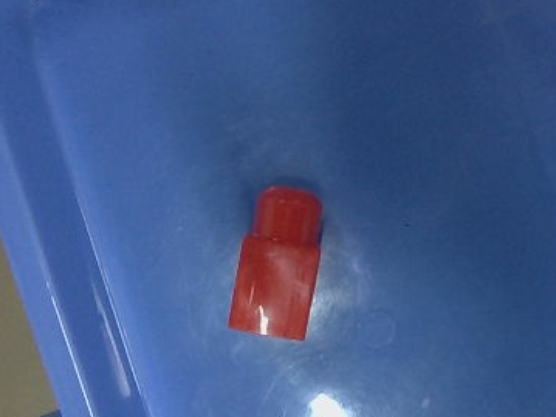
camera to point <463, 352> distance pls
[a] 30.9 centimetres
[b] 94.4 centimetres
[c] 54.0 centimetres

a

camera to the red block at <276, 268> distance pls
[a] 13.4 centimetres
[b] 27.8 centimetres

b

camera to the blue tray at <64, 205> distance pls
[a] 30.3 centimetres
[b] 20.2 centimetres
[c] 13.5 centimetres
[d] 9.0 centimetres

a

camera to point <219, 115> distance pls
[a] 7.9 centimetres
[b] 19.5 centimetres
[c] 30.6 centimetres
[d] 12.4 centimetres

c

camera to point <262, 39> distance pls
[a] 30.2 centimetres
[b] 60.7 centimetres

a

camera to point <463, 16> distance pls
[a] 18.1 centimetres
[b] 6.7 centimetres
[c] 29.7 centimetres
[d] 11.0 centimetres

c

